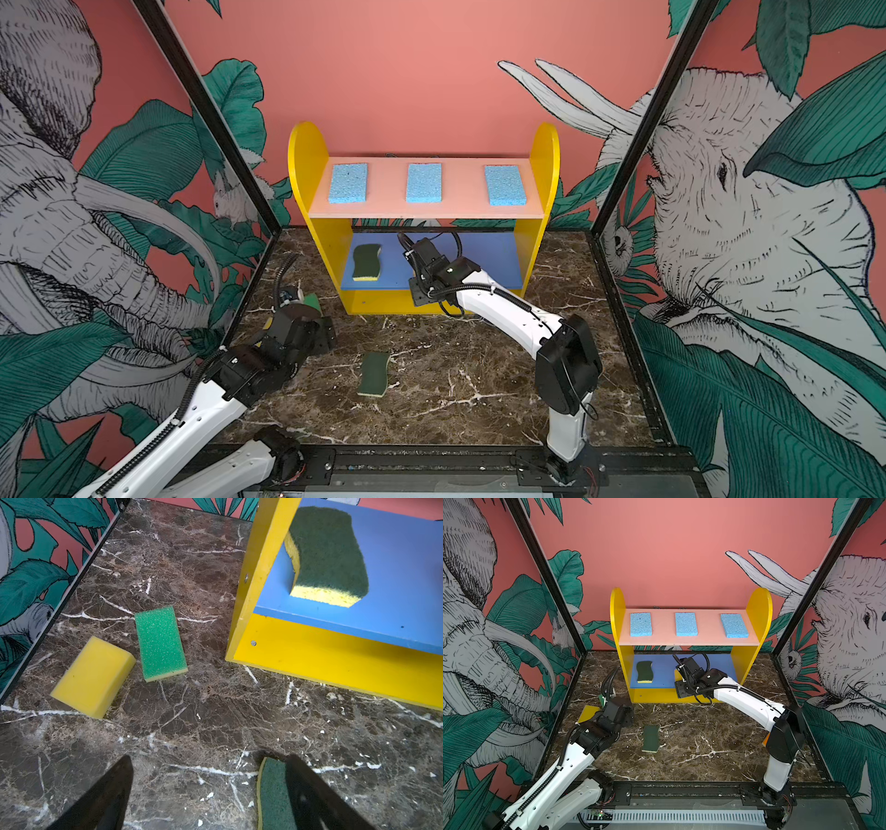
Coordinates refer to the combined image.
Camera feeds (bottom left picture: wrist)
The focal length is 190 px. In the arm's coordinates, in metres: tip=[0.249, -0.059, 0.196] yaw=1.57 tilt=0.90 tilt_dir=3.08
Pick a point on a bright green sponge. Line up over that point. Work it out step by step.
Bright green sponge: at (161, 643)
Spot straight below the gripper: (195, 756)
Gap right in the image ~ -0.059 m
Gap up in the image ~ 0.156 m
Image right, in the arm's axes = (cos(yaw), sin(yaw)) = (cos(1.57), sin(1.57)) = (0.001, 1.000)
Image up, in the arm's axes = (-sin(yaw), cos(yaw)) = (-1.000, 0.001)
Move = gap right * image right + gap up * image up = -0.059 * (0.001, 1.000) + 0.156 * (-1.000, 0.001) = (-0.156, -0.059) m
Goal = tip + move = (0.249, -0.059) + (-0.156, -0.059) = (0.093, -0.118) m
Distance to move = sqrt((-0.156)**2 + (-0.059)**2) = 0.167 m
Already lined up (within 0.02 m)? 0.167 >= 0.02, so no
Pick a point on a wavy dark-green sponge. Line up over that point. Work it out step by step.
Wavy dark-green sponge: at (329, 552)
Spot straight below the gripper: (195, 756)
Gap right in the image ~ 0.129 m
Gap up in the image ~ 0.176 m
Image right, in the arm's axes = (cos(yaw), sin(yaw)) = (cos(1.57), sin(1.57)) = (0.001, 1.000)
Image up, in the arm's axes = (-sin(yaw), cos(yaw)) = (-1.000, 0.001)
Move = gap right * image right + gap up * image up = 0.129 * (0.001, 1.000) + 0.176 * (-1.000, 0.001) = (-0.176, 0.129) m
Goal = tip + move = (0.249, -0.059) + (-0.176, 0.129) = (0.073, 0.070) m
Distance to move = sqrt((-0.176)**2 + 0.129**2) = 0.218 m
Already lined up (within 0.02 m)? 0.218 >= 0.02, so no
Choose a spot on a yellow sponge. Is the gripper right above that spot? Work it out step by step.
Yellow sponge: at (94, 676)
Spot straight below the gripper: (195, 756)
Gap right in the image ~ -0.149 m
Gap up in the image ~ 0.100 m
Image right, in the arm's axes = (cos(yaw), sin(yaw)) = (cos(1.57), sin(1.57)) = (0.001, 1.000)
Image up, in the arm's axes = (-sin(yaw), cos(yaw)) = (-1.000, 0.001)
Move = gap right * image right + gap up * image up = -0.149 * (0.001, 1.000) + 0.100 * (-1.000, 0.001) = (-0.100, -0.149) m
Goal = tip + move = (0.249, -0.059) + (-0.100, -0.149) = (0.149, -0.208) m
Distance to move = sqrt((-0.100)**2 + (-0.149)**2) = 0.179 m
Lined up (within 0.02 m)? 0.179 >= 0.02, so no
